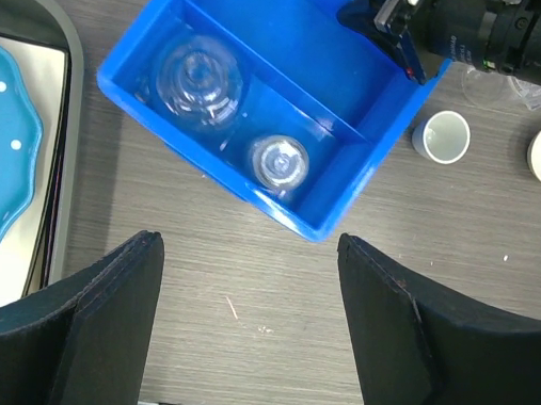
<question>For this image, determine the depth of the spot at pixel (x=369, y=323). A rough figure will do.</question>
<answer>110 millimeters.</answer>
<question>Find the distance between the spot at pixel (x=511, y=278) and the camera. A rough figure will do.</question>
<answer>435 millimeters.</answer>
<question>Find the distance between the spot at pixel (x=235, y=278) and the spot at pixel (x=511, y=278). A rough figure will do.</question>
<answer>283 millimeters.</answer>
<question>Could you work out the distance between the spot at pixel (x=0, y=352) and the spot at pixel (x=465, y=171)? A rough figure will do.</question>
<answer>429 millimeters.</answer>
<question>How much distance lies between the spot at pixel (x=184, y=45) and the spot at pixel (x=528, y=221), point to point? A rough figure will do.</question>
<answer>376 millimeters.</answer>
